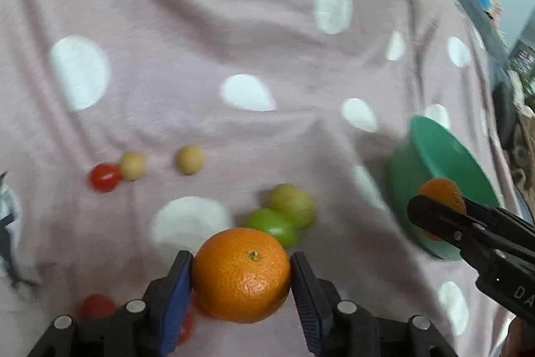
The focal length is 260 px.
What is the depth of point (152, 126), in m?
0.23
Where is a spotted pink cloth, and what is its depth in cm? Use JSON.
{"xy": [289, 49], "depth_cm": 29.5}
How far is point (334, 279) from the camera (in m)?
0.20
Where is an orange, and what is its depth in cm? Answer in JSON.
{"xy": [240, 275], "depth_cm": 9.6}
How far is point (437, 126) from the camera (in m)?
0.30
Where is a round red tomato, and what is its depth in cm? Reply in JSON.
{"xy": [105, 175], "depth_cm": 20.2}
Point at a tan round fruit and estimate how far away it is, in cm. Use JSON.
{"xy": [133, 162], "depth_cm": 21.5}
